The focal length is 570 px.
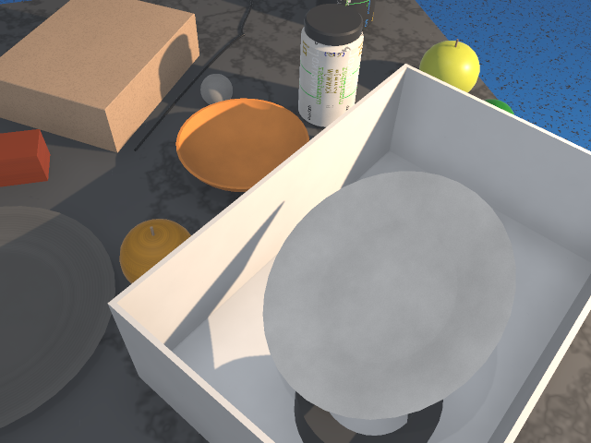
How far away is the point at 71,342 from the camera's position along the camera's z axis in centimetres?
49.3

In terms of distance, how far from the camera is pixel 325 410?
1.334ft

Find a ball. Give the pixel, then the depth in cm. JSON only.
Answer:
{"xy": [216, 89], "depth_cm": 68.8}

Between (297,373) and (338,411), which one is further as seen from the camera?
(297,373)

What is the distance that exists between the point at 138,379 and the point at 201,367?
5.4cm

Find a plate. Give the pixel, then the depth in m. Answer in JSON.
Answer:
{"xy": [389, 294], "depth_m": 0.445}

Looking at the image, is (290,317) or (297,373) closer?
(297,373)

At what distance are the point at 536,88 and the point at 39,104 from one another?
1623 millimetres

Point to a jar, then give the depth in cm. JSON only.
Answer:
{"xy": [329, 62], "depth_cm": 62.0}

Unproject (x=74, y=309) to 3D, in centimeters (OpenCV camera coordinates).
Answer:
(-20.1, 8.0, 51.7)

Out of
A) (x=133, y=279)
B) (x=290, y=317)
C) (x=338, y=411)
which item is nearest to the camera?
(x=338, y=411)

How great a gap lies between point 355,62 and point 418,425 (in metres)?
0.394

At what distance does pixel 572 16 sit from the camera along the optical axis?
2.116 meters

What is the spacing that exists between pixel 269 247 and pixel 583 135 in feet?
4.822

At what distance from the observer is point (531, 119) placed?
5.672 feet

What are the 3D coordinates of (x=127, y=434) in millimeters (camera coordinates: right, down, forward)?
(-135, 171, 456)

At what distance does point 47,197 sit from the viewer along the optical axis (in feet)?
2.011

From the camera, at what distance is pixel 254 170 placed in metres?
0.643

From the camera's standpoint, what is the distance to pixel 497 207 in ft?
2.012

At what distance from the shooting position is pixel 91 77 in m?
0.646

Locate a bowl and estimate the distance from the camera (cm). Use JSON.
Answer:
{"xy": [238, 142], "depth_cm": 67.1}
